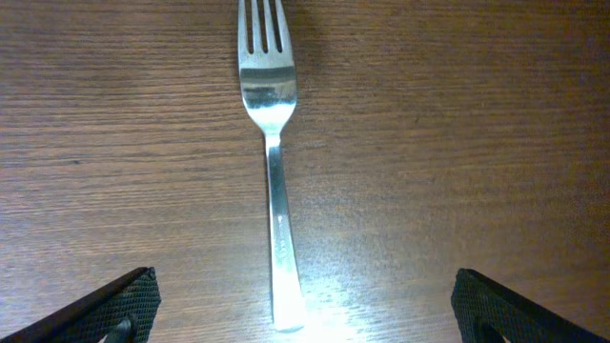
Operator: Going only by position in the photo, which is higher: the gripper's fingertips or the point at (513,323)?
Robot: the gripper's fingertips
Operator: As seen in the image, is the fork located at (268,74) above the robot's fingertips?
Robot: yes
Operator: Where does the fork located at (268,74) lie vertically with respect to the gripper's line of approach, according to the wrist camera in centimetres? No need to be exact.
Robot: 5 up
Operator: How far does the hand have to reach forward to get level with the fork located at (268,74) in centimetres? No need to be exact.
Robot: 8
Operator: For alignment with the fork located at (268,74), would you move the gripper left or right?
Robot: left
